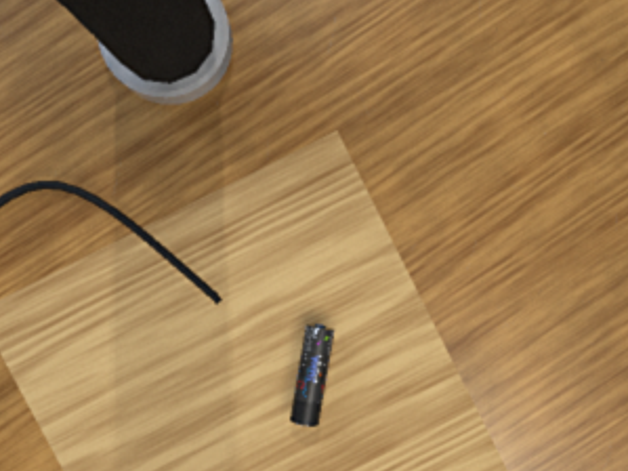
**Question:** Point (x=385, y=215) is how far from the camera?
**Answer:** 47 cm.

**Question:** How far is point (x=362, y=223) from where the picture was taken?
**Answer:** 47 cm.

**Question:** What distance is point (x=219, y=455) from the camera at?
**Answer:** 46 cm.

